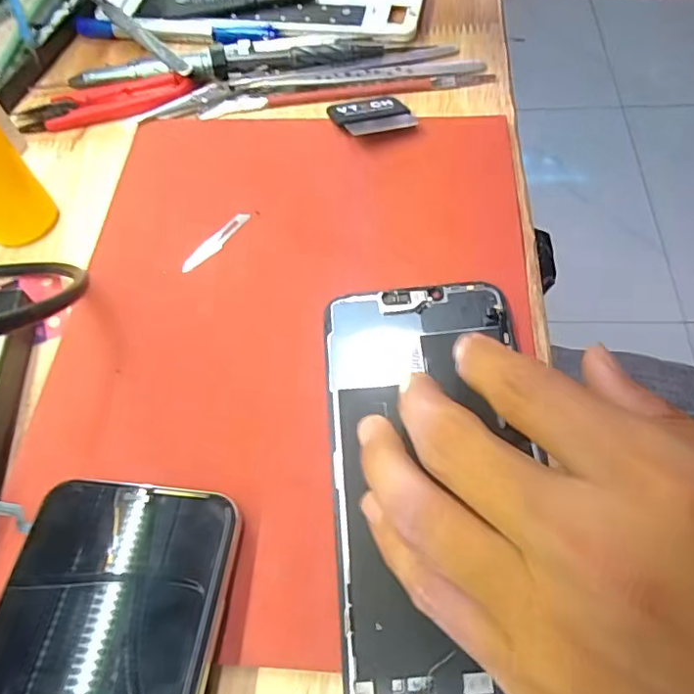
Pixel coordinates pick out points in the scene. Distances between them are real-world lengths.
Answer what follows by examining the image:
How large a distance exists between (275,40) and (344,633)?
303 millimetres

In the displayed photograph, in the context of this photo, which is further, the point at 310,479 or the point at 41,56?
the point at 41,56

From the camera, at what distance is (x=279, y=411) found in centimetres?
21.1

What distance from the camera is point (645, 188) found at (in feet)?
3.71

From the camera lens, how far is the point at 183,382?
0.22 metres

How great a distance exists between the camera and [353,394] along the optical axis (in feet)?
0.68

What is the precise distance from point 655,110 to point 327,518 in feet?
4.71

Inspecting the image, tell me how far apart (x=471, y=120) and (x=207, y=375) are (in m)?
0.18

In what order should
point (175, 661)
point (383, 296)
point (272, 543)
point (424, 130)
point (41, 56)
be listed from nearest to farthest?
1. point (175, 661)
2. point (272, 543)
3. point (383, 296)
4. point (424, 130)
5. point (41, 56)

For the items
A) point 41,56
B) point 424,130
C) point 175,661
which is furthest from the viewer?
point 41,56

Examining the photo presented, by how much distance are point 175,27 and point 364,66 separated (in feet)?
0.40

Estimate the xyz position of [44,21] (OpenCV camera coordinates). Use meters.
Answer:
(-0.183, -0.197, 0.330)

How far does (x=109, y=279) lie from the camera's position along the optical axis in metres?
0.24

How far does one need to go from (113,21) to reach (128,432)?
264 millimetres

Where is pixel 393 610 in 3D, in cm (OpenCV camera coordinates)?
(1.4, 8.2, 17.1)

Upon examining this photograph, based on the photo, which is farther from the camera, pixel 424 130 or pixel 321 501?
pixel 424 130

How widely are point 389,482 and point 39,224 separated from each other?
21.4 cm

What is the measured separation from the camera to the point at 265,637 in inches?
6.73

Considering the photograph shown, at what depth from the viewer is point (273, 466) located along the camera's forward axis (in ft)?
0.66

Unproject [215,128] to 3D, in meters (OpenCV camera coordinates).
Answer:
(-0.069, -0.115, 0.287)

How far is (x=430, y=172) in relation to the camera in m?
0.26

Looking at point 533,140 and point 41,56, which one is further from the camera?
point 533,140

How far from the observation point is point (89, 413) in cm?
21.1
